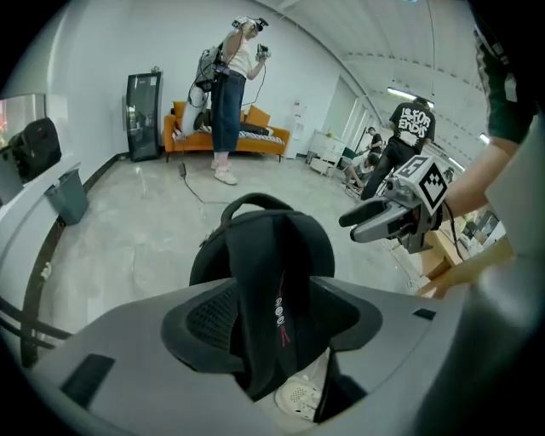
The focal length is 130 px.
Input: Check: the spot at pixel (209,186) nearer than 1ft to camera? Return a boolean.
Output: False
Input: What is the true 3D distance from the spot at pixel (294,128) to the spot at pixel (209,186)? Answer in feet.
Output: 8ft.
Input: What's the range from the camera to the spot at pixel (296,174)? Answer in feet.
Output: 7ft.
Input: Let me know the depth of the spot at pixel (318,102). Answer in feet.
Output: 9ft.
Input: What's the depth to the spot at pixel (370,158)? Answer in feet.
Output: 7ft.
